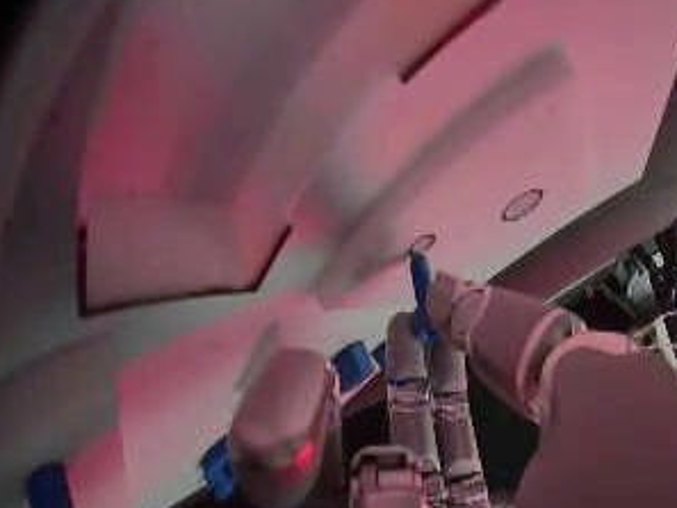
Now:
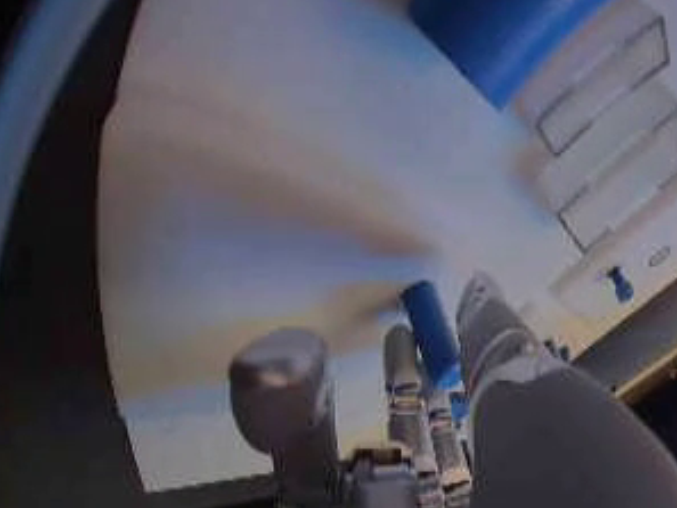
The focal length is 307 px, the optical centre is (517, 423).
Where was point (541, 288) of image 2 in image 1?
[277, 310]
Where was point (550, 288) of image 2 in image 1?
[297, 303]
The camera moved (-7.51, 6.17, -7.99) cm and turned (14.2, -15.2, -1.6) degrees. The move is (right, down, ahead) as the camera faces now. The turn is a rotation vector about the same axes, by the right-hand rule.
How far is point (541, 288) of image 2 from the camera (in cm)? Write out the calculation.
Match in image 1: (277, 310)
Lens distortion: too large to triangulate
Estimated depth ≈ 19.4 cm
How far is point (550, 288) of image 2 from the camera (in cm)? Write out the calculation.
Match in image 1: (297, 303)
Lens distortion: too large to triangulate
Estimated depth ≈ 19.8 cm
